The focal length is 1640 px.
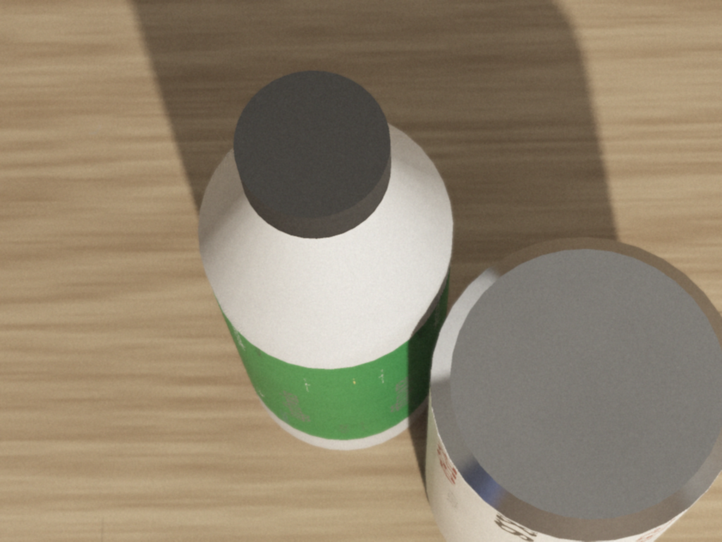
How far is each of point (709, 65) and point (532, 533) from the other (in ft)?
0.669

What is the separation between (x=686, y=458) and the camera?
0.339 meters

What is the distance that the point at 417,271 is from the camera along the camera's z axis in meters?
0.349

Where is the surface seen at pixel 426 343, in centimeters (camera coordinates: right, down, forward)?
(1.6, 1.7, 39.2)

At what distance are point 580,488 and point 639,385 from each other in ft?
0.083

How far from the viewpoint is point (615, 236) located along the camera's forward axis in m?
0.481

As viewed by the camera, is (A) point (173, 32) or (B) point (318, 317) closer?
(B) point (318, 317)

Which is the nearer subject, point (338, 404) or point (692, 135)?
point (338, 404)

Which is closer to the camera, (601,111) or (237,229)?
(237,229)

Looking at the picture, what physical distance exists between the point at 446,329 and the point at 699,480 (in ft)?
0.201

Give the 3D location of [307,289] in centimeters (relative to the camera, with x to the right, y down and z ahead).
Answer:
(-1.1, 0.4, 33.9)

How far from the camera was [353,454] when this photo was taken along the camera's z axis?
1.526ft

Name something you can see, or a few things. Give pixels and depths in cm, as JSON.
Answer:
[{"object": "bottle", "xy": [329, 260], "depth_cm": 33.2}]

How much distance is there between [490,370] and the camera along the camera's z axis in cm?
34.6

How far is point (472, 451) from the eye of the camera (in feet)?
1.119

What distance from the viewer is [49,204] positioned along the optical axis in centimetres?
48.9

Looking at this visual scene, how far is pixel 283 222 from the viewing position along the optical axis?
1.034ft

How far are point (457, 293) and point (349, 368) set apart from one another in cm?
11.3
